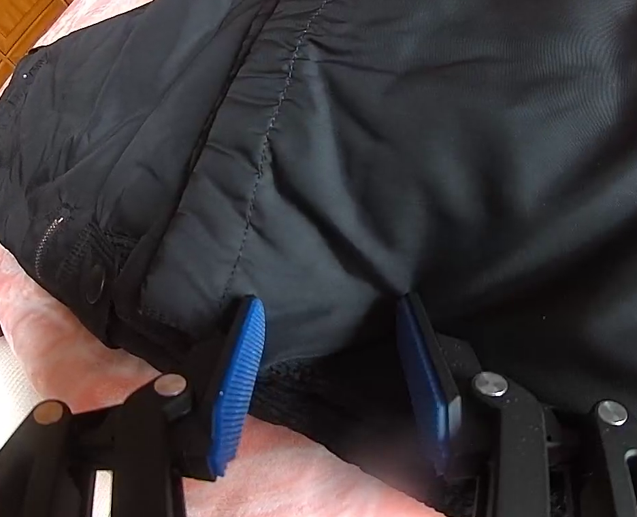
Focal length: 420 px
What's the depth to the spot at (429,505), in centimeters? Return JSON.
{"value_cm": 10.4}
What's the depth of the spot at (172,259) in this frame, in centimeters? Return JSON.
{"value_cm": 12.4}
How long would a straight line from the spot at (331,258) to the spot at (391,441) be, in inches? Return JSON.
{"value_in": 2.2}
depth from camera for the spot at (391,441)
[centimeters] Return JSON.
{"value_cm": 11.0}
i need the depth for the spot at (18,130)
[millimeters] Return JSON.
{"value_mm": 273}
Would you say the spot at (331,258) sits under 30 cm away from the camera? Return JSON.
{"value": true}
